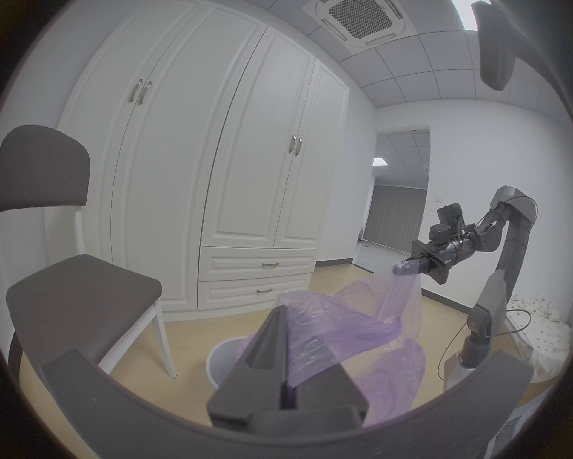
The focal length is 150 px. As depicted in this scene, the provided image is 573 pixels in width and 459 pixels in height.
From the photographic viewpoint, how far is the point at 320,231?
42.96 inches

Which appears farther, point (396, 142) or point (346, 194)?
point (396, 142)

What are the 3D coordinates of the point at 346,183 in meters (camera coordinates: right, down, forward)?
(0.832, -0.651, 2.003)

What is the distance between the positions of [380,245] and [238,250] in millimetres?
6811

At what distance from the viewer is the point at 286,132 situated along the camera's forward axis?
76.1 centimetres

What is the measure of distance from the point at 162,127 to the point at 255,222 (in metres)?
0.609

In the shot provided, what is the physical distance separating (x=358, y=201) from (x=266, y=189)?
1.978 m

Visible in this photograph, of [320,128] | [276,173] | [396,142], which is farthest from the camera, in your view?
[396,142]

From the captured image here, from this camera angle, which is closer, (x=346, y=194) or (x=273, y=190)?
(x=273, y=190)

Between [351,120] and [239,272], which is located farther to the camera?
[351,120]

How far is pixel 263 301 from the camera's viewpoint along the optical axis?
0.950m

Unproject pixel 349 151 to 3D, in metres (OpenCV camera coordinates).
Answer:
(0.865, -1.081, 1.895)

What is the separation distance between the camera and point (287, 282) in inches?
40.44

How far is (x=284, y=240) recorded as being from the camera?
3.043ft

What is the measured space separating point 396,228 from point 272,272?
6.577 meters

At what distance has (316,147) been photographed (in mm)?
896

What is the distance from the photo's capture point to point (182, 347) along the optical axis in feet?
1.691

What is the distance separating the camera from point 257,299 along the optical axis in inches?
36.07

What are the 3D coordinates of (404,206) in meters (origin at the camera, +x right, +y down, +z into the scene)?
(4.854, -0.980, 5.359)

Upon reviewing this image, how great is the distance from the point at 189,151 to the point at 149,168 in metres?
0.177

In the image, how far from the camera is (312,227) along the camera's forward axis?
1.037m

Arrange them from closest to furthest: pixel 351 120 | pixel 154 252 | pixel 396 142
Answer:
pixel 154 252
pixel 351 120
pixel 396 142

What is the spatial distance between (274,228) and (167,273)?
589mm
